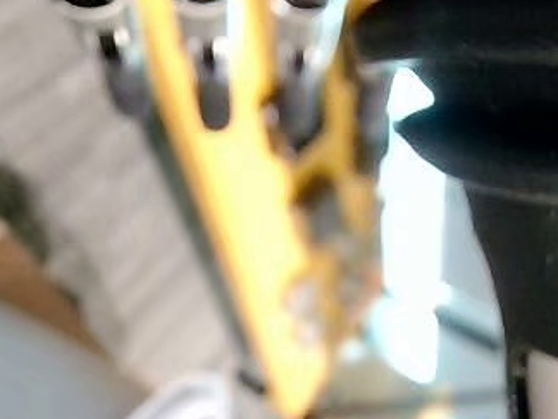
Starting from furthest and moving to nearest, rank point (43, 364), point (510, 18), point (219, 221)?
point (219, 221) > point (43, 364) > point (510, 18)

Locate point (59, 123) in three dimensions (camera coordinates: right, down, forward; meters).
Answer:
(-0.321, -0.126, 0.751)

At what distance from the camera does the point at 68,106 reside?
75.2cm

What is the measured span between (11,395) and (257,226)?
1.664 feet

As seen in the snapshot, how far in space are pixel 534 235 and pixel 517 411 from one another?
0.053m

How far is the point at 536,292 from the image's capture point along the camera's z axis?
0.259 ft

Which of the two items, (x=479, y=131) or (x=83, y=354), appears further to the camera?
(x=83, y=354)

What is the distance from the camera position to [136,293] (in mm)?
1024

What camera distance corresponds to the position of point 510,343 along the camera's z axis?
9.6cm

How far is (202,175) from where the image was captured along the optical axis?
2.438ft

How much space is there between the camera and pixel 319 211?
0.947m

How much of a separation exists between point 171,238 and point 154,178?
0.156 m

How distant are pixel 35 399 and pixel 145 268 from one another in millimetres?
638

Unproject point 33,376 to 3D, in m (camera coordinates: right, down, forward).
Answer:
(-0.195, 0.134, 0.399)

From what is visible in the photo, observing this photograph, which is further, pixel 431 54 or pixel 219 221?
pixel 219 221

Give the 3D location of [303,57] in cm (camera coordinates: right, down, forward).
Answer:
(0.7, -4.4, 15.7)

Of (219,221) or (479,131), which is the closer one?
(479,131)

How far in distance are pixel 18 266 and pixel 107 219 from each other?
1.153 feet

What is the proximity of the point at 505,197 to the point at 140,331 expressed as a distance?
1090 mm

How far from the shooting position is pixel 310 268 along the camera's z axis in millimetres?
1023

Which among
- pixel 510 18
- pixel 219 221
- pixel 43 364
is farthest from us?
pixel 219 221

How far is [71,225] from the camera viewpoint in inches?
32.70

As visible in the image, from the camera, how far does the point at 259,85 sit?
735 millimetres
